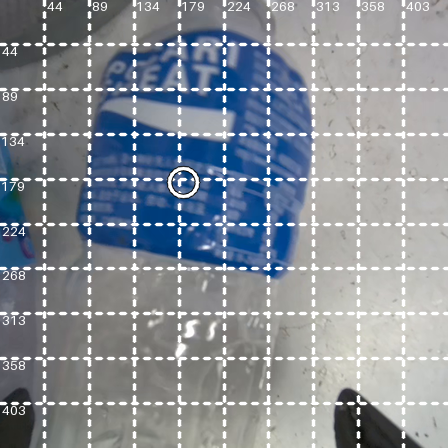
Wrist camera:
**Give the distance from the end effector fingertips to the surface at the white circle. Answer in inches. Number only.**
2.7

